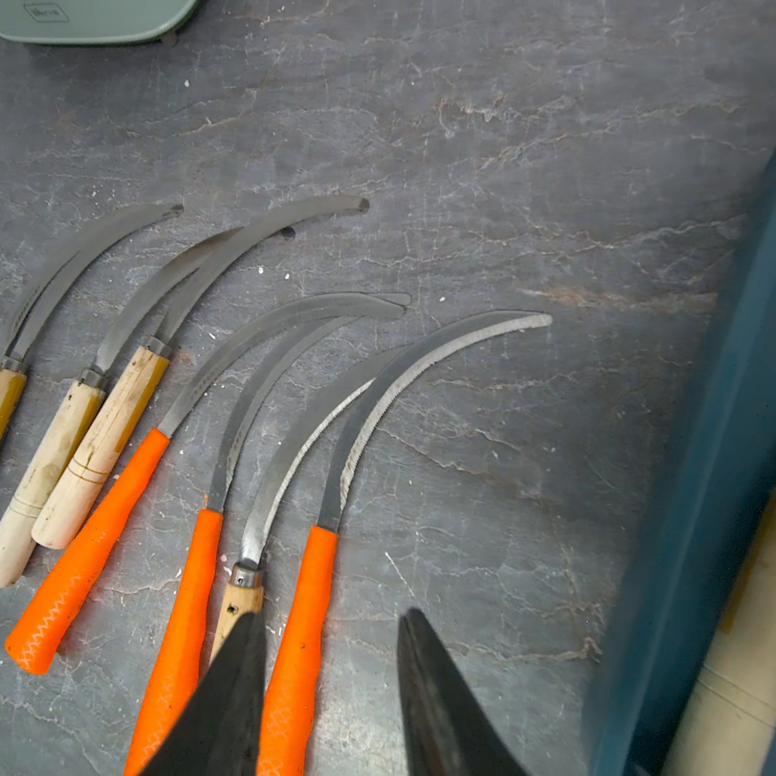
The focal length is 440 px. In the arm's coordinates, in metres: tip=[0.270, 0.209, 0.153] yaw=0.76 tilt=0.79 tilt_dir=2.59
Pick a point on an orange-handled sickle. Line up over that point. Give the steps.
Orange-handled sickle: at (300, 592)
Spot straight below the gripper: (404, 572)
Gap right in the picture ≈ -0.054 m
Gap up in the picture ≈ -0.009 m
Picture right, in the arm's axes = (cos(yaw), sin(yaw)) = (cos(0.76), sin(0.76)) = (0.725, 0.689)
Picture up, in the arm's axes = (-sin(yaw), cos(yaw)) = (-0.689, 0.725)
Move = gap right × picture right + gap up × picture up = -0.054 × (0.725, 0.689) + (-0.009) × (-0.689, 0.725) = (-0.033, -0.044) m
Target = tip + move = (0.270, 0.209) + (-0.033, -0.044) = (0.237, 0.165) m
Length of the move = √((-0.033)² + (-0.044)²) = 0.055 m
Lined up already (within 0.02 m)? 0.055 ≥ 0.02, so no
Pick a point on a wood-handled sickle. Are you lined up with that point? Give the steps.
Wood-handled sickle: at (771, 604)
Spot straight below the gripper: (404, 572)
Gap right in the picture ≈ 0.139 m
Gap up in the picture ≈ -0.004 m
Picture right, in the arm's axes = (cos(yaw), sin(yaw)) = (cos(0.76), sin(0.76)) = (0.725, 0.689)
Picture up, in the arm's axes = (-sin(yaw), cos(yaw)) = (-0.689, 0.725)
Move = gap right × picture right + gap up × picture up = 0.139 × (0.725, 0.689) + (-0.004) × (-0.689, 0.725) = (0.104, 0.093) m
Target = tip + move = (0.270, 0.209) + (0.104, 0.093) = (0.374, 0.302) m
Length of the move = √(0.104² + 0.093²) = 0.140 m
Lined up (within 0.02 m)? 0.140 ≥ 0.02, so no
